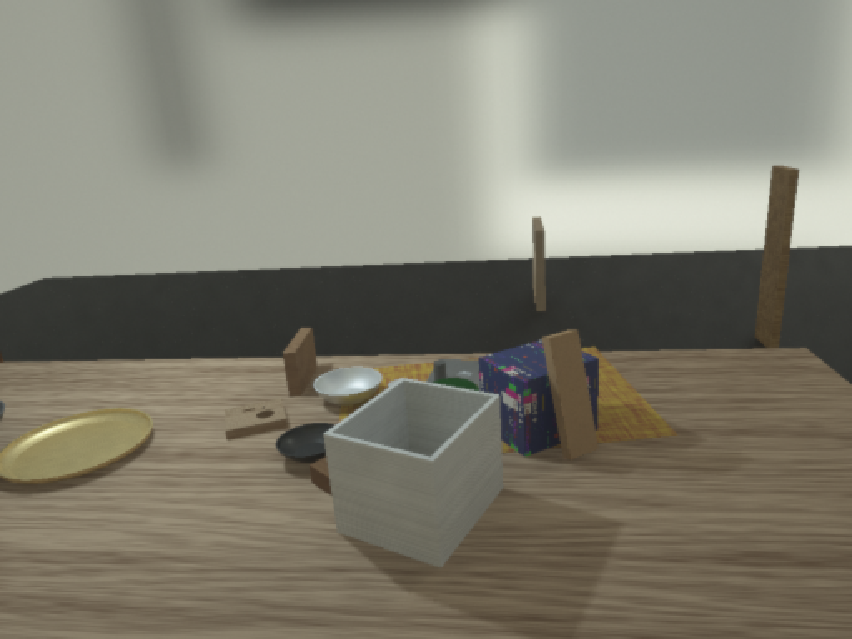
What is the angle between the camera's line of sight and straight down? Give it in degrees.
72
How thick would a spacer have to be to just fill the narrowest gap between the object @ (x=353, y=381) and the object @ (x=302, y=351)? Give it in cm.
3
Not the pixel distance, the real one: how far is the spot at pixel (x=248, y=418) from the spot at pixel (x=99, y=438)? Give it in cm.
22
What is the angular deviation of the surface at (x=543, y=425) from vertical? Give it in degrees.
0
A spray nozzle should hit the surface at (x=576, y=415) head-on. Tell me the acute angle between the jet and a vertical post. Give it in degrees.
75
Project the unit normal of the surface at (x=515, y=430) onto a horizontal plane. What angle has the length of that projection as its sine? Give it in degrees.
90
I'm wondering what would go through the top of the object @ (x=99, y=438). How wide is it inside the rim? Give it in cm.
20
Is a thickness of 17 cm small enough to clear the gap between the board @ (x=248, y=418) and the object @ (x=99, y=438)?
No.
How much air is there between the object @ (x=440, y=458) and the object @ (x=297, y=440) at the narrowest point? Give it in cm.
9
